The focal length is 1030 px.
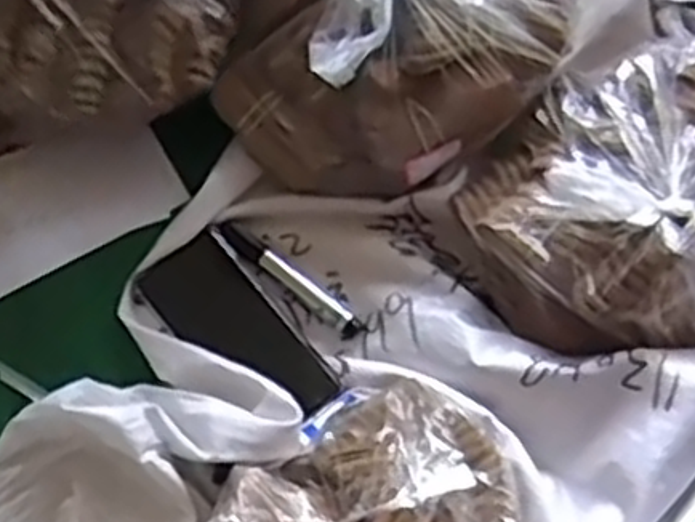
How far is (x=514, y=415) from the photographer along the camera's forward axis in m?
0.741

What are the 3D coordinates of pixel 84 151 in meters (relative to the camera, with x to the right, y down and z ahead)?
(-0.215, -0.090, 0.830)

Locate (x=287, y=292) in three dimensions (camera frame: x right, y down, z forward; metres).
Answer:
(-0.047, 0.024, 0.789)

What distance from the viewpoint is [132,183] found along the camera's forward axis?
825 millimetres

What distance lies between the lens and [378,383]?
749 millimetres

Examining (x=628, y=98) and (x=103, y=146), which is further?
(x=103, y=146)

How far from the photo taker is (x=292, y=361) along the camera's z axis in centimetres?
76.5

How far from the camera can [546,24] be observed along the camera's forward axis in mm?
745

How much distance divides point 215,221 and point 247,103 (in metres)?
0.094

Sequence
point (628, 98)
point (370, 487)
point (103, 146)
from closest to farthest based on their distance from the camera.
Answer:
point (370, 487) → point (628, 98) → point (103, 146)

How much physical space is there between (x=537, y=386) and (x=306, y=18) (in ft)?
1.041

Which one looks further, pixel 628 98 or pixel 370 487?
pixel 628 98

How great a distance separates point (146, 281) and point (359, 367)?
0.177 meters

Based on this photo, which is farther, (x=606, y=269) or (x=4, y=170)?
(x=4, y=170)

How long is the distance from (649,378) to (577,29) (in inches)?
10.90

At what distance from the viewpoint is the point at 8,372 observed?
30.03 inches

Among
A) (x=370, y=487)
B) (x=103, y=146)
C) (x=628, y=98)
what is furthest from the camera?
(x=103, y=146)

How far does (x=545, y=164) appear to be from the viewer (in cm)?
76.0

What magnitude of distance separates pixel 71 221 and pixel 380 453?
0.315 meters

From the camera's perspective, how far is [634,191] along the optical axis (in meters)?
0.713

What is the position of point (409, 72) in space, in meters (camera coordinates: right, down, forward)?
(0.043, -0.133, 0.741)

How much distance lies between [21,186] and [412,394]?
0.359 m

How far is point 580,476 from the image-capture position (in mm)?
729
